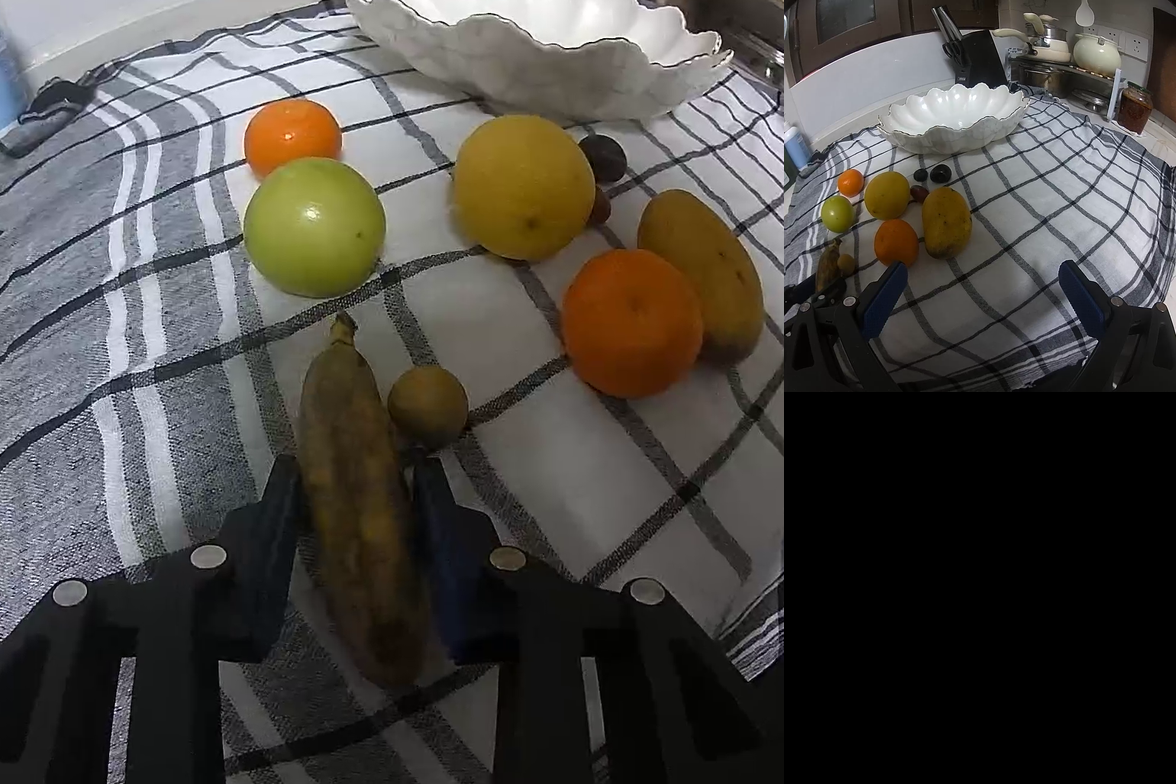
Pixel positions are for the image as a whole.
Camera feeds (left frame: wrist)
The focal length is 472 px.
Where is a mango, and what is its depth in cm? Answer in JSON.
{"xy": [702, 272], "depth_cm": 13.4}
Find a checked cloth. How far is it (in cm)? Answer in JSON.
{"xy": [72, 367], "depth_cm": 15.8}
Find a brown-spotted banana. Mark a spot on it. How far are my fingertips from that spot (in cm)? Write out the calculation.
Where the fingertips would meet: at (356, 473), depth ≈ 13.1 cm
Brown-spotted banana: at (359, 505), depth ≈ 10.1 cm
Ahead = object depth − fingertip depth = 10.1 − 13.1 = -3.0 cm
Right of the fingertips ≈ 0.1 cm
Down from the fingertips ≈ -0.1 cm
Straight-line distance = √(ahead² + right² + down²) = √((-3.0)² + 0.1² + (-0.1)²) = 3.0 cm
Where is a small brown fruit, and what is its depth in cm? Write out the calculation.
Location: (427, 405)
Edge pixels: (405, 372), (456, 441)
Span in pixels = √((456 − 405)² + (441 − 372)²) = 86 px
Physical span ≈ 2.4 cm
Distance = focal length × physical span / span in pixels = 472 × 2.4 / 86 = 13.2 cm
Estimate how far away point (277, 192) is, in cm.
14.3
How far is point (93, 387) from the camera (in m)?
0.152
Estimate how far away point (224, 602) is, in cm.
6.9
